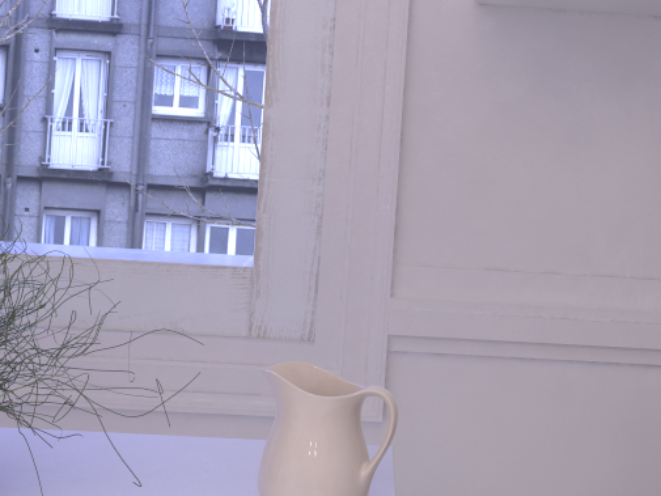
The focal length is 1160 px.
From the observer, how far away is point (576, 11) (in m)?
1.74

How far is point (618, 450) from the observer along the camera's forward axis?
1.80 m

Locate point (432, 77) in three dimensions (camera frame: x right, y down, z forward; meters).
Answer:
(0.16, -0.26, 1.76)

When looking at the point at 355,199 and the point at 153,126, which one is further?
the point at 153,126

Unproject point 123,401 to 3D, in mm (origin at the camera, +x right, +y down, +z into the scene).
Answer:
(-306, 227, 1807)

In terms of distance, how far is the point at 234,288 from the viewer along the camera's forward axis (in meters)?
1.84

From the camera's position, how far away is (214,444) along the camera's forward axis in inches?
59.0

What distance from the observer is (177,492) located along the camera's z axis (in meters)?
1.29

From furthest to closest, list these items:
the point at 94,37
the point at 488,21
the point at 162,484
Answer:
the point at 94,37, the point at 488,21, the point at 162,484

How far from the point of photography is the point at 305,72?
5.92ft

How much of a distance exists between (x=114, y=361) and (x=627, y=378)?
2.57 ft

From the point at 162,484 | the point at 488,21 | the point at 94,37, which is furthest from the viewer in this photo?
the point at 94,37

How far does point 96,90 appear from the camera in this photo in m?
5.13

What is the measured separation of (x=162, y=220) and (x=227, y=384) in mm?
3425

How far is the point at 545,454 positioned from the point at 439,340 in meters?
0.24

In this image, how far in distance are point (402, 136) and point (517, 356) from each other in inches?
15.0

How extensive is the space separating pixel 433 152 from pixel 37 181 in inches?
145

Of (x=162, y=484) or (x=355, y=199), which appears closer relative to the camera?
(x=162, y=484)

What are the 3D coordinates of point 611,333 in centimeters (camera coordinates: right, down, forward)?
(43, 13, 176)

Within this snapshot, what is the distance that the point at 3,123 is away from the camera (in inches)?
203

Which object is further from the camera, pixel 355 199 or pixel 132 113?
pixel 132 113

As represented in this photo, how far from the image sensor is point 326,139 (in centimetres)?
181

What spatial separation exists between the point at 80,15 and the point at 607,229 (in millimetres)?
3791
